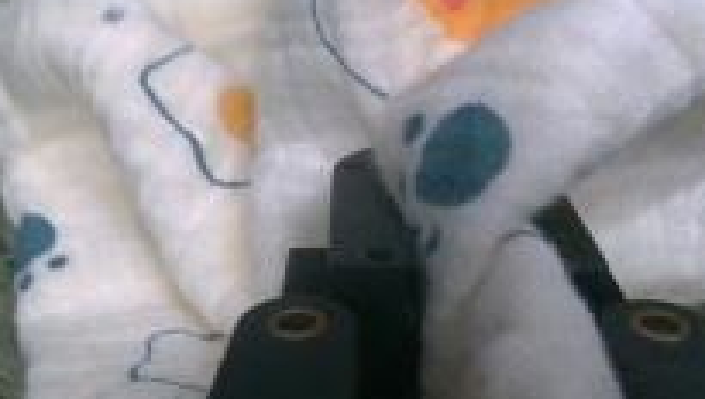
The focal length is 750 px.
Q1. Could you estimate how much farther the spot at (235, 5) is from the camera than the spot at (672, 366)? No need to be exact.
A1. 0.11 m.

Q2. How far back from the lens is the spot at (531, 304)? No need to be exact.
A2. 0.08 m.

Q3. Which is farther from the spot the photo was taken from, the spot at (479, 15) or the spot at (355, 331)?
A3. The spot at (479, 15).

